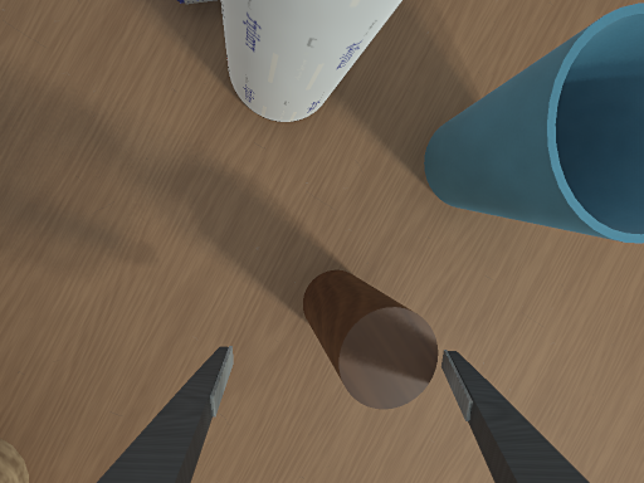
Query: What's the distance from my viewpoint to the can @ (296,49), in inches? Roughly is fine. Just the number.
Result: 4
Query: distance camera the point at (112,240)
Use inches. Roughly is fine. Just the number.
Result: 7
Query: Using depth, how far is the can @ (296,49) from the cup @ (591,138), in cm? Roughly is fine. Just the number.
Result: 15
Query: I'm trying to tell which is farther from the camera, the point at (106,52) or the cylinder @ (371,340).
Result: point at (106,52)
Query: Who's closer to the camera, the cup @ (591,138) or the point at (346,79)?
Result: cup @ (591,138)
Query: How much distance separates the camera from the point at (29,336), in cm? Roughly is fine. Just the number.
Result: 18
